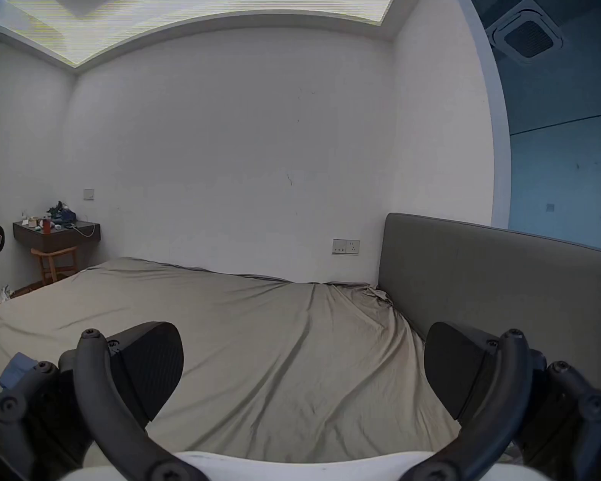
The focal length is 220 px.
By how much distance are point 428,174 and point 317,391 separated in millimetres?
1028

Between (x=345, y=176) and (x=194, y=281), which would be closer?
(x=194, y=281)

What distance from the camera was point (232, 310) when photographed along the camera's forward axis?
0.96m

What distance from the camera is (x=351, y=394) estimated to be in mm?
521

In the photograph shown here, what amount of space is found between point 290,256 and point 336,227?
35.3cm

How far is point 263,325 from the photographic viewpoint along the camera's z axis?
0.87 m

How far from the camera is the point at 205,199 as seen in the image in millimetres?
1323

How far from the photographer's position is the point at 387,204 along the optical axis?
1344 millimetres

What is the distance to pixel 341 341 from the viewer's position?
0.79 meters

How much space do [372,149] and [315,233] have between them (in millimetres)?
666

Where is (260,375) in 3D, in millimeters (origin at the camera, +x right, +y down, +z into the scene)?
(-122, 417, 587)

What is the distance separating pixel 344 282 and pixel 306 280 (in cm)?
25.4

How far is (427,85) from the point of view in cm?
81.3

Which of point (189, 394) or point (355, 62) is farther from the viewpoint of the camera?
point (355, 62)

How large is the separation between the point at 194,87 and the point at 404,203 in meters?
1.62

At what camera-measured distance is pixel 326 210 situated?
4.433 feet

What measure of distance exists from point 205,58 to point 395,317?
6.836 ft

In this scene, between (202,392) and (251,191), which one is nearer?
(202,392)

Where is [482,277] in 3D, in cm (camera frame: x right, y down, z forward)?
(53.5, 12.2, 48.9)

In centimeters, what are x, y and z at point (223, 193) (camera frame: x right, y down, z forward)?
(-49.7, -29.5, 131.9)

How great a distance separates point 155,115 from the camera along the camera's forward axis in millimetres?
1193
